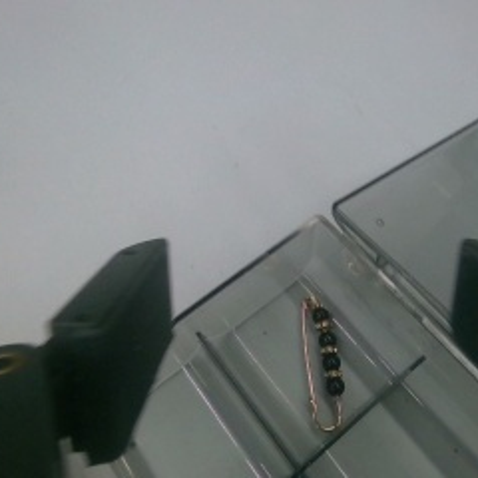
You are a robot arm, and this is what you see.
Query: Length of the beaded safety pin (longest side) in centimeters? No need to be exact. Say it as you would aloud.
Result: five centimetres
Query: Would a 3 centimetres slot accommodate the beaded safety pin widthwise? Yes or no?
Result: yes
